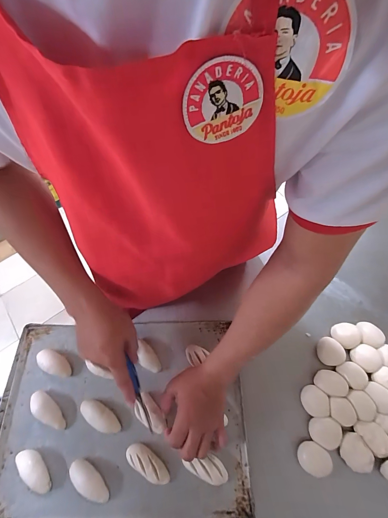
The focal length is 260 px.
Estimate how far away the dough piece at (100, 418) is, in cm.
48.2
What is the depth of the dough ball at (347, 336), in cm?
54.8
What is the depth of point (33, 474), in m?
0.433
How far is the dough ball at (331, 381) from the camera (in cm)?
50.2
